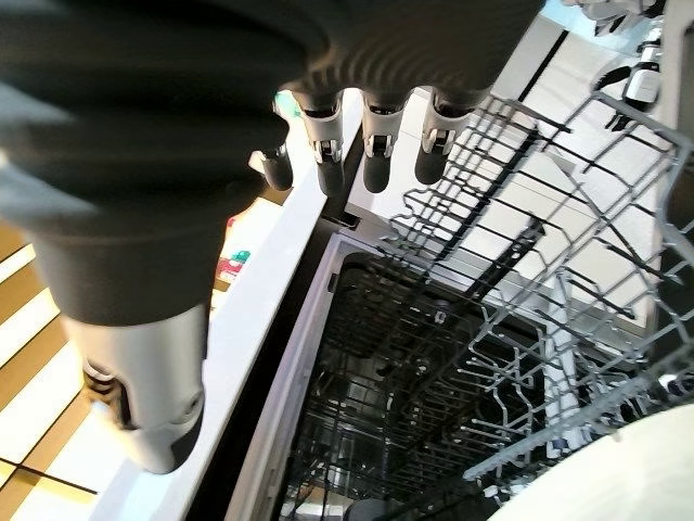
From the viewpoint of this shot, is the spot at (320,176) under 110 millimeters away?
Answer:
no
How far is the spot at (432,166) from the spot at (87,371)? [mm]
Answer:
about 163 millimeters
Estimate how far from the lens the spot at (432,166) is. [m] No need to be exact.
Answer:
about 0.17 meters
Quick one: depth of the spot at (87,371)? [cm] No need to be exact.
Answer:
about 6 centimeters
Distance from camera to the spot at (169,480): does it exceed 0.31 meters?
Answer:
no
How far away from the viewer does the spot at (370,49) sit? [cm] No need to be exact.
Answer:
about 7 centimeters
